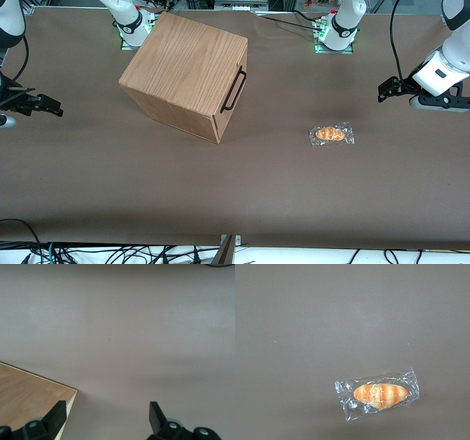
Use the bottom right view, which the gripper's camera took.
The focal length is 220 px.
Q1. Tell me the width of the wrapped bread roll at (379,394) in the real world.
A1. 6.4 centimetres

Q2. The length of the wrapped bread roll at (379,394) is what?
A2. 13.2 centimetres

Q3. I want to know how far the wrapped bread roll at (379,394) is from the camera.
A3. 53.6 centimetres

